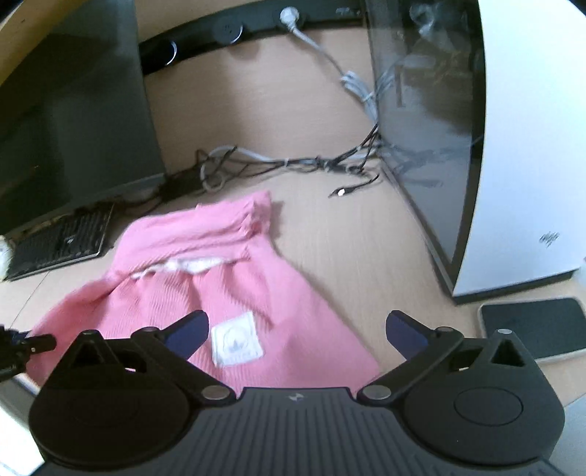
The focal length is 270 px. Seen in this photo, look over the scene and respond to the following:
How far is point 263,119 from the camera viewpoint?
0.511m

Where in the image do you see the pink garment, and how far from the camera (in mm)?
(219, 278), 285 mm

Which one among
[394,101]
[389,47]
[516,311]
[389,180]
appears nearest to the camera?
[516,311]

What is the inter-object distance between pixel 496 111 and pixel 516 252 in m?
0.127

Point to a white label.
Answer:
(236,338)

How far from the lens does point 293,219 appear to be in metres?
0.396

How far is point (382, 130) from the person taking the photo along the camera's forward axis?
1.428 feet

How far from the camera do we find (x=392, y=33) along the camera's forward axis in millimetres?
258

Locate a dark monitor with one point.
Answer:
(73, 121)

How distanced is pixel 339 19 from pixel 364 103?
7.04 inches

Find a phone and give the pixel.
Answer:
(530, 325)

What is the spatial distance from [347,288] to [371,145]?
0.339m

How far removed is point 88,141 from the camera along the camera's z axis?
0.346 m

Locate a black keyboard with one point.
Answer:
(59, 241)

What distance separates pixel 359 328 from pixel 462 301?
10.4cm

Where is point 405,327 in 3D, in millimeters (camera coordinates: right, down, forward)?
(44, 31, 103)

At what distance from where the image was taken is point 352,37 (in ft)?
1.301

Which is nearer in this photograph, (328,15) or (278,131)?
(328,15)

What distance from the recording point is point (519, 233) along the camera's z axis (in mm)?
172

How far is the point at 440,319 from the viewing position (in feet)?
0.722

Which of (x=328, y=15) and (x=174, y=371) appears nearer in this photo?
(x=174, y=371)

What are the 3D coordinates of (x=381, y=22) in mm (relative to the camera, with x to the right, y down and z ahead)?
(119, -326, 277)
